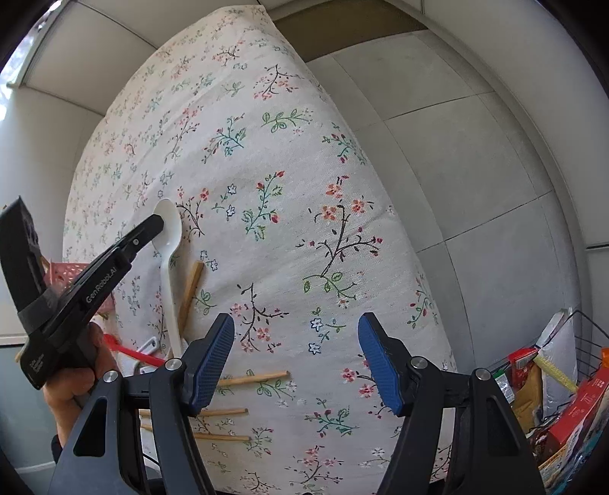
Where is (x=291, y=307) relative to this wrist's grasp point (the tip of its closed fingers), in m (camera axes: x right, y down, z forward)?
(-0.005, -0.001, 0.034)

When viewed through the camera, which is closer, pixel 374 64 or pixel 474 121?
pixel 474 121

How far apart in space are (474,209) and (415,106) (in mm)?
276

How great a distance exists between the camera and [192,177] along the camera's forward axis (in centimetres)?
20.1

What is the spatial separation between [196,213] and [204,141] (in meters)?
0.074

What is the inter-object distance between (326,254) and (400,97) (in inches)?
20.85

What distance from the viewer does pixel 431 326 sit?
136 millimetres

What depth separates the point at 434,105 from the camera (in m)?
0.400

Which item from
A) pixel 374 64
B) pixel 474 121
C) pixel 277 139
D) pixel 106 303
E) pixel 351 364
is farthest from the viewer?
pixel 374 64

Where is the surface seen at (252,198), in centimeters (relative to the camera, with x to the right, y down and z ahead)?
(-3.5, -4.6, 17.7)

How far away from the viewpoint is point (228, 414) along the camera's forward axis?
0.184 metres

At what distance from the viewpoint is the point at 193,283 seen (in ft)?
0.631

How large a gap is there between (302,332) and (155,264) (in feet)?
0.564

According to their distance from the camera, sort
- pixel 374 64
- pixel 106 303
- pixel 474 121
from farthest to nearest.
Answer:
pixel 374 64 > pixel 474 121 > pixel 106 303

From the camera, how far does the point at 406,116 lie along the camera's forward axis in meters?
0.428

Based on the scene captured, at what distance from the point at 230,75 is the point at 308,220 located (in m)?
0.203

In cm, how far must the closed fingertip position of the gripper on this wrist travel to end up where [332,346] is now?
4.1

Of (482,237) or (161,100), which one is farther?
(482,237)

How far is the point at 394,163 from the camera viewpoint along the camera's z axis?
44.1cm

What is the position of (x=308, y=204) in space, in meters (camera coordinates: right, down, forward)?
(0.008, -0.037, 0.159)

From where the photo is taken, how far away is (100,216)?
29.2 centimetres

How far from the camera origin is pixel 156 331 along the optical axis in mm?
218

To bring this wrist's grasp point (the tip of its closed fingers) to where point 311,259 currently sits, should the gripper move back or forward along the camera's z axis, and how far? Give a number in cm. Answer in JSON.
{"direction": "forward", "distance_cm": 3.0}

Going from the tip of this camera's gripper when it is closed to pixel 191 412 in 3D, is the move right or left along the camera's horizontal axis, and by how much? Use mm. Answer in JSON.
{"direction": "left", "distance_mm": 35}

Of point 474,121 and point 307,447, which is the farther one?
point 474,121

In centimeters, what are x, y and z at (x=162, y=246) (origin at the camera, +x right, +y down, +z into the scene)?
(-13.2, -1.1, 20.2)

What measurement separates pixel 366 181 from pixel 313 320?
0.105m
